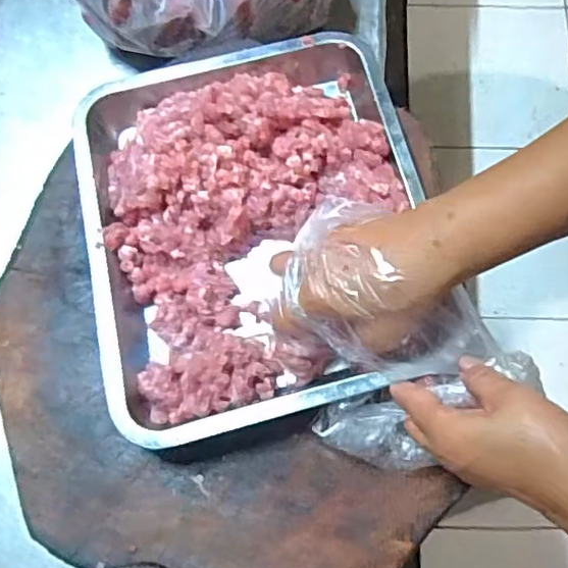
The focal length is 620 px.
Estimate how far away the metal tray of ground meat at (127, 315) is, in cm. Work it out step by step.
Opposite edges: (251, 47), (251, 428)
True size ≈ 29.2 cm
Size in pixels = 428 - 47 = 381 px
Depth = focal length · true size / size in pixels = 620 · 29.2 / 381 = 47.5 cm
